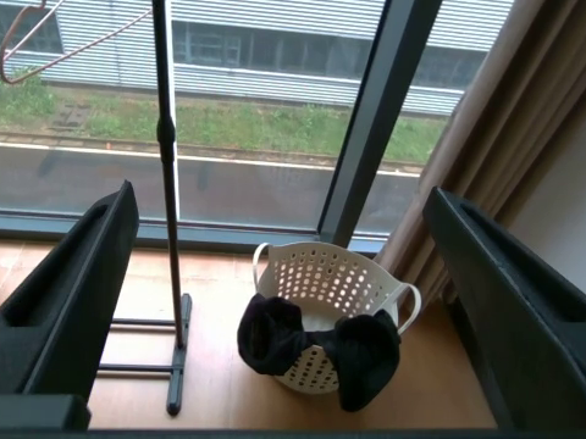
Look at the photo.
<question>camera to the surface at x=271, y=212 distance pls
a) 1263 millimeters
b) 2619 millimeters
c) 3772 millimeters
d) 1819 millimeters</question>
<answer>a</answer>
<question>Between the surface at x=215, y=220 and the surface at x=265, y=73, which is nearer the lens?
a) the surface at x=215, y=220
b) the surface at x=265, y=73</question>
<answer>b</answer>
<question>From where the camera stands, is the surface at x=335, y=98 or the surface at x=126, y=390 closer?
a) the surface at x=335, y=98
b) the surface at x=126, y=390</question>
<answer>b</answer>
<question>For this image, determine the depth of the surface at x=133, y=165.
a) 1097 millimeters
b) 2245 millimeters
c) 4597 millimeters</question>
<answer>a</answer>
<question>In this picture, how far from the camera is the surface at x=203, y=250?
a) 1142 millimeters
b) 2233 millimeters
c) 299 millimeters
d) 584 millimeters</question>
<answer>a</answer>
